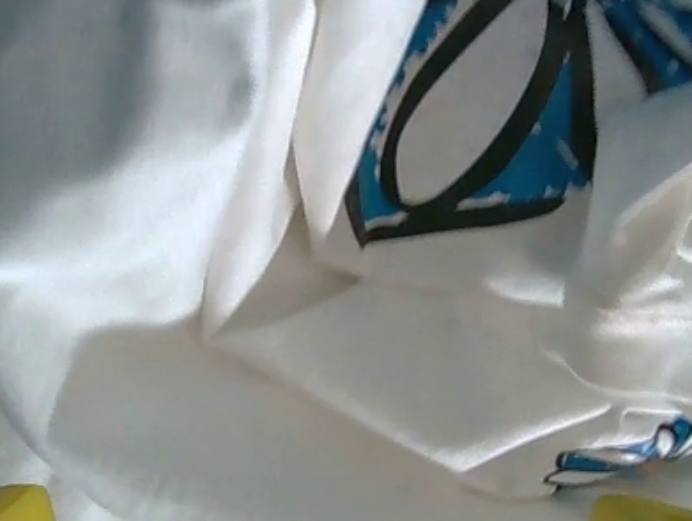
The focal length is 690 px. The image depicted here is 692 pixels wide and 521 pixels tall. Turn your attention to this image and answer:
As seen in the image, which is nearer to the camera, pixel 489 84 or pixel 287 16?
pixel 287 16

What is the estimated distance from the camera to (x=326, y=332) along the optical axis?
0.226 m

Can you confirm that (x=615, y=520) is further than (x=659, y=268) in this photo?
No

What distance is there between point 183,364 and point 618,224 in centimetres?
12.8

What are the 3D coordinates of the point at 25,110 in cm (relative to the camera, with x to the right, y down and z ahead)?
(-6.8, -3.2, 14.3)

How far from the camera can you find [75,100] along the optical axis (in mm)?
141

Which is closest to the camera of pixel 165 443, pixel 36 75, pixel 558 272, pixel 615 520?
pixel 615 520

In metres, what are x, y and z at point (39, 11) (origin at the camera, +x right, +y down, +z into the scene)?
(-0.066, -0.053, 0.145)

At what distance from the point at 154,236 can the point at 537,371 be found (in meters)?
0.131

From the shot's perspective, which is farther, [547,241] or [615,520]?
[547,241]

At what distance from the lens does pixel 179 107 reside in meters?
0.139

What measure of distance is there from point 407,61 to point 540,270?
0.079 metres

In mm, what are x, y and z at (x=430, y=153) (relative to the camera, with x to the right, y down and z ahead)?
(27, -35, 227)

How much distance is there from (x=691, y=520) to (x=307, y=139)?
0.138m

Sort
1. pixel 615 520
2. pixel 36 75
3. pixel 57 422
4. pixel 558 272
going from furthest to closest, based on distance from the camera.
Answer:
pixel 558 272 → pixel 57 422 → pixel 36 75 → pixel 615 520

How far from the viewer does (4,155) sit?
0.143m

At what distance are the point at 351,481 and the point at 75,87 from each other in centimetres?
14.8

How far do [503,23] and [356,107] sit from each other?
68 mm

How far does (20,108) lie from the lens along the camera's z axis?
0.143m

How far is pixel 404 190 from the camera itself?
23.0 cm

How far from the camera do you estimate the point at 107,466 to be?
0.559 ft

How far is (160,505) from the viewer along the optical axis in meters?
0.178

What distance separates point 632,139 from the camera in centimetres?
18.8
